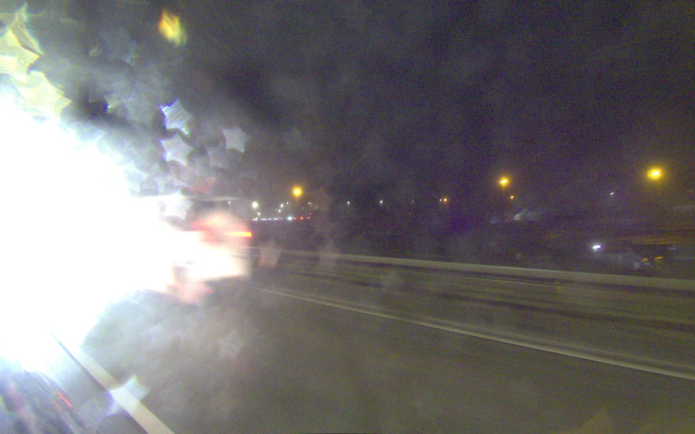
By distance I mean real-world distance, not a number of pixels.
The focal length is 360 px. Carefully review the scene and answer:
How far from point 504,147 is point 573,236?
13.9ft

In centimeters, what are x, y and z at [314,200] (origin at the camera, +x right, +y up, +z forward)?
(-127, 68, 1652)

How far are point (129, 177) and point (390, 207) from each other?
28.3 feet

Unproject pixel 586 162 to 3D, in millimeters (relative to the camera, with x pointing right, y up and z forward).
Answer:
(7841, 1659, 11589)

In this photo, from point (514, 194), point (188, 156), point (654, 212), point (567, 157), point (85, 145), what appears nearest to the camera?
point (85, 145)

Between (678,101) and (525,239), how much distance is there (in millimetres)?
4820

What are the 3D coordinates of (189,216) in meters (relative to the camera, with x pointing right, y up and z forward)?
(-2.31, -0.01, 5.45)

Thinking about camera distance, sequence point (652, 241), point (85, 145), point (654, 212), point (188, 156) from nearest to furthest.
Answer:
1. point (85, 145)
2. point (188, 156)
3. point (652, 241)
4. point (654, 212)

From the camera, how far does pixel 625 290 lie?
4.13 m

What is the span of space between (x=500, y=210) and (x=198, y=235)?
9.77 metres

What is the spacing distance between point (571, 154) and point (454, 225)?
4.64m

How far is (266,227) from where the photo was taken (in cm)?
664

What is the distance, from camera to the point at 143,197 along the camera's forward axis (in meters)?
6.36

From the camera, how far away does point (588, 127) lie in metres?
11.4

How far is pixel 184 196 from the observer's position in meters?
5.56

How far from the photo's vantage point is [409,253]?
10862mm

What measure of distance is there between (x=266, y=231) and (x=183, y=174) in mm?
1718

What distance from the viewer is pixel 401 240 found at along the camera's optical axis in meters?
11.2

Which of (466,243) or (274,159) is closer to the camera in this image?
(274,159)

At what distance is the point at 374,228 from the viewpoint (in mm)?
12193

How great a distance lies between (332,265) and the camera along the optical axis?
722 cm

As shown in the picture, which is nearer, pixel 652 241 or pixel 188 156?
pixel 188 156

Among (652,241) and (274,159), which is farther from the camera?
(652,241)
